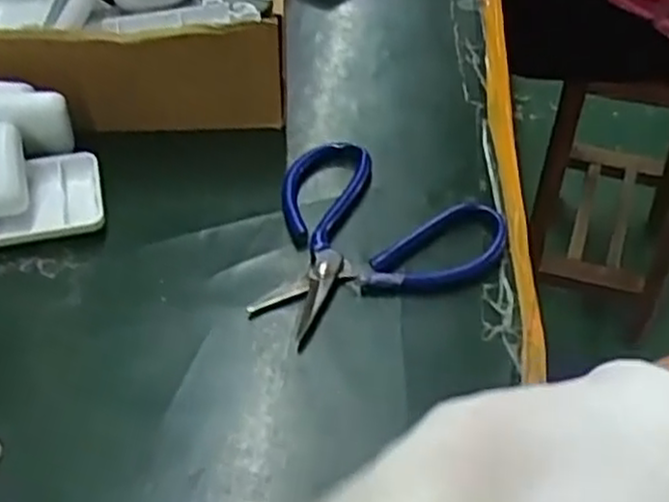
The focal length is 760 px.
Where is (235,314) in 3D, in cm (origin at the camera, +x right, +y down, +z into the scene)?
(-4.4, 2.8, 33.8)

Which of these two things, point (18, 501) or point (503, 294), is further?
point (503, 294)

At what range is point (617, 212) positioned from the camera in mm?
1296

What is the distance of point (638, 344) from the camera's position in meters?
1.20

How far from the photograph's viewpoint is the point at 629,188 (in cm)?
125.7

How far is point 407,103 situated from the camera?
443 mm

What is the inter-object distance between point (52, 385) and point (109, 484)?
0.170 ft

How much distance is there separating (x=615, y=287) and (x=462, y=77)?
2.507 ft

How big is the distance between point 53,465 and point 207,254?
117mm

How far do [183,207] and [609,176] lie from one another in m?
1.04

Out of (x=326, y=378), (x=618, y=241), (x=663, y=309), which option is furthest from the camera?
(x=618, y=241)

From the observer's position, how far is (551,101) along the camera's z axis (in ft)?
4.86

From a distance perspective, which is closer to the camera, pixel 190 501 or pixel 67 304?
pixel 190 501

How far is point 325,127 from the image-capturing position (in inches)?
16.98

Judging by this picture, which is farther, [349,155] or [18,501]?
[349,155]

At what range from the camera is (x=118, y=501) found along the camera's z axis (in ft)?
0.92

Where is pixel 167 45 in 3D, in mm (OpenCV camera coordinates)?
(-82, -101, 378)

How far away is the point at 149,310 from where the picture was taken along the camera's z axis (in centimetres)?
34.0

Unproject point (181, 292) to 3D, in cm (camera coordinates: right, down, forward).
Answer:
(-6.9, 1.9, 34.7)

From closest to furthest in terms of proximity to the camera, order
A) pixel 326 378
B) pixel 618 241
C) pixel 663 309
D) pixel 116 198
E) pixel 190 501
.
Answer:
pixel 190 501
pixel 326 378
pixel 116 198
pixel 663 309
pixel 618 241

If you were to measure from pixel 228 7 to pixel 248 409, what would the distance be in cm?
23.2

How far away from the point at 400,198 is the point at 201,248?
0.10m

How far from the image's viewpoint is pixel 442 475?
0.694ft
